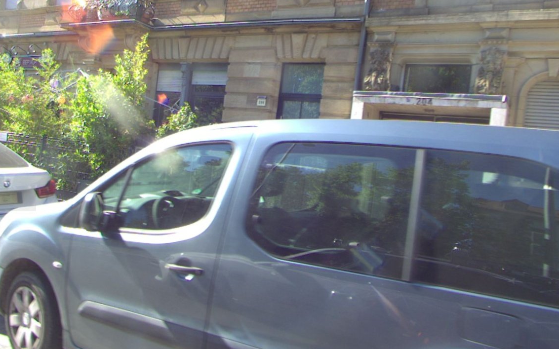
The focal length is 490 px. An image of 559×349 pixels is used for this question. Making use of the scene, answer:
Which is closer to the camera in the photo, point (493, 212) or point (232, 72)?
point (493, 212)

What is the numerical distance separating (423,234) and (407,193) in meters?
0.17

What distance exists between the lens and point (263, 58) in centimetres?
1123

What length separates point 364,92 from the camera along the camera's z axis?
9.72 meters

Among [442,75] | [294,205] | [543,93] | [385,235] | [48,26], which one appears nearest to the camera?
[385,235]

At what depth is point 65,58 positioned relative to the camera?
14314 mm

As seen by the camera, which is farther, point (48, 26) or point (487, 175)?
point (48, 26)

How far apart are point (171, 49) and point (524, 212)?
11547mm

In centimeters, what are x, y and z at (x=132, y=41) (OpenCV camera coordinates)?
(-388, -337, 1238)

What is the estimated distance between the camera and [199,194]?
426cm

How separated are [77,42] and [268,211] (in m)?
13.8

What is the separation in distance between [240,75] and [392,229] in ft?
32.1

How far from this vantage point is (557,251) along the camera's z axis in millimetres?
2494

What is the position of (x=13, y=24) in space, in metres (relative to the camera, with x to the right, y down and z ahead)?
(-9.01, -4.88, 15.52)

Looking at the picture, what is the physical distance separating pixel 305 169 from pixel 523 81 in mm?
8170

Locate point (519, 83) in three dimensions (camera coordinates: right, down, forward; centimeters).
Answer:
(418, -155, 909)

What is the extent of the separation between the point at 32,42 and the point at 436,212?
16217 millimetres

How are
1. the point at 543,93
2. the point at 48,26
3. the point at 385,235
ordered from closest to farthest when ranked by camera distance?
the point at 385,235
the point at 543,93
the point at 48,26

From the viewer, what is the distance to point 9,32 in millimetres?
15570

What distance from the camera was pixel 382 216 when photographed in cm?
209

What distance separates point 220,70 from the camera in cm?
1210

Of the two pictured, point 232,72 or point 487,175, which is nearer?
point 487,175

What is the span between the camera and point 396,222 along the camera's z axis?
7.00 ft
